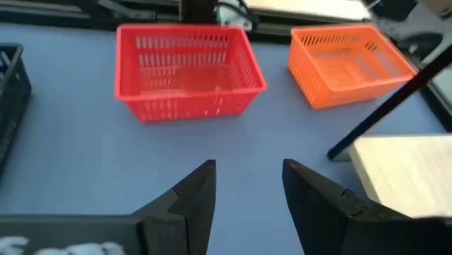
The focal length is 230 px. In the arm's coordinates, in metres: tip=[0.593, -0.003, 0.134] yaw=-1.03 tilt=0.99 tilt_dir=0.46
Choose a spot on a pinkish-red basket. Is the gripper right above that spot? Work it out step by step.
Pinkish-red basket: pixel (184, 67)
Where the gripper would land: (220, 226)
Gap right in the image ~ -0.054 m
Gap up in the image ~ 0.195 m
Image right, in the arm's axes = (cos(yaw), sin(yaw)) = (cos(-1.03), sin(-1.03)) = (0.515, -0.857)
Image up, in the arm's axes = (-sin(yaw), cos(yaw)) = (0.857, 0.515)
Move = gap right * image right + gap up * image up = -0.054 * (0.515, -0.857) + 0.195 * (0.857, 0.515) = (0.139, 0.147) m
Goal = tip + move = (0.593, -0.003) + (0.139, 0.147) = (0.732, 0.144) m
Distance to move = sqrt(0.139**2 + 0.147**2) = 0.202 m
Lined up (within 0.02 m)? 0.202 >= 0.02, so no
